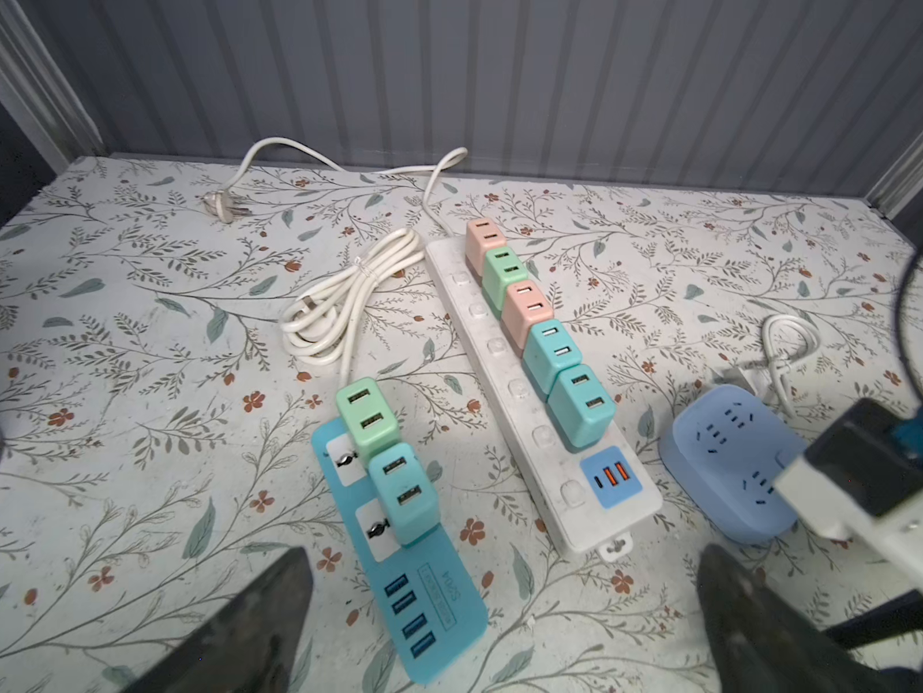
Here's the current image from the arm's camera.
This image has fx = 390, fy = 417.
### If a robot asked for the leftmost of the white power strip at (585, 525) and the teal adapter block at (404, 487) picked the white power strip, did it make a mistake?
yes

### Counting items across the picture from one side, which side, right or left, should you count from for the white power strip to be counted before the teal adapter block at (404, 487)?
right

